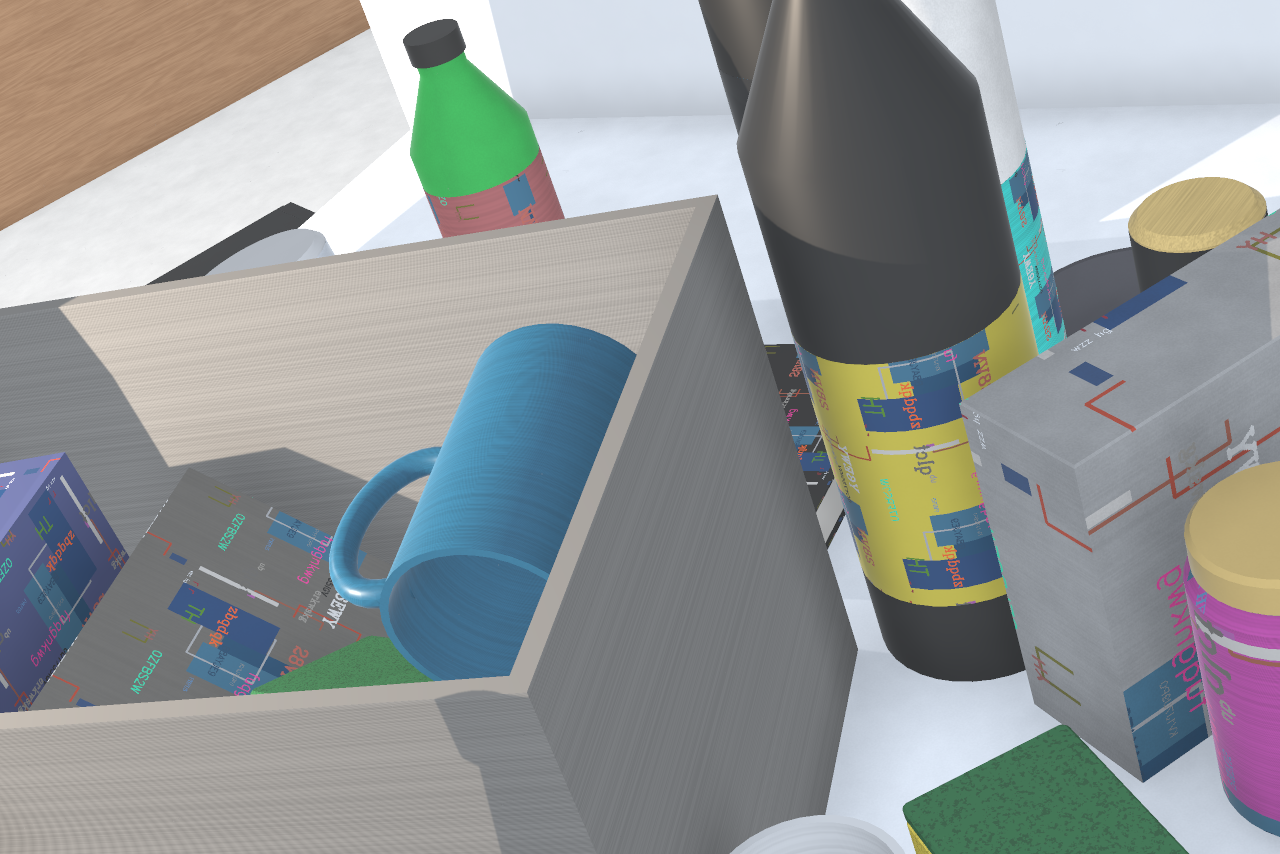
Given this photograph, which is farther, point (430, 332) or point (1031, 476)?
point (430, 332)

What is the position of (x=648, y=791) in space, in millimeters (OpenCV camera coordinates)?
(2, 107, 582)

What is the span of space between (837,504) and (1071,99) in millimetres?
386

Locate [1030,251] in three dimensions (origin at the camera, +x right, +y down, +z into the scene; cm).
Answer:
(16.1, -7.2, 81.6)

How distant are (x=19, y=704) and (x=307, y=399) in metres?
0.164

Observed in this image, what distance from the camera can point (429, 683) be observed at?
20.64 inches

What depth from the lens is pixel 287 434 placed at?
0.817m

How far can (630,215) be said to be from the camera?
71.9cm

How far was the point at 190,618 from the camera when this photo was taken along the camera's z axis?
74.8cm

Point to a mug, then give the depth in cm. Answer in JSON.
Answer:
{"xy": [488, 502], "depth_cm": 63.4}

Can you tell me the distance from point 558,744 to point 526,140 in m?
0.566

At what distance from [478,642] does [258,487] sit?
7.70 inches

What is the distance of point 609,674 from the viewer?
0.564 meters

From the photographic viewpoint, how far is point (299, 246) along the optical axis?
1.063 metres

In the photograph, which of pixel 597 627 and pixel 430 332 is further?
pixel 430 332

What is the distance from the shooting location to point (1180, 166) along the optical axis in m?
1.076

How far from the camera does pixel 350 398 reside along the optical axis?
798mm

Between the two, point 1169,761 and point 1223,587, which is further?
point 1169,761
